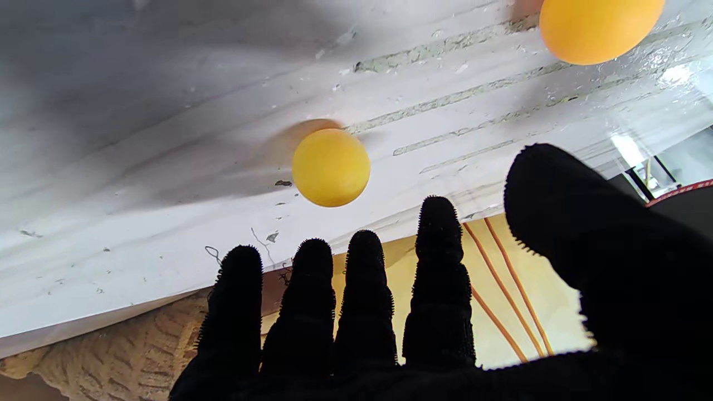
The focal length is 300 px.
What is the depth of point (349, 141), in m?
0.15
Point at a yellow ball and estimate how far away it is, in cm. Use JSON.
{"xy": [330, 160], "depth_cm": 14.4}
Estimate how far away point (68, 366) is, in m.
0.34
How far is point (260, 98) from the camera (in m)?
0.12
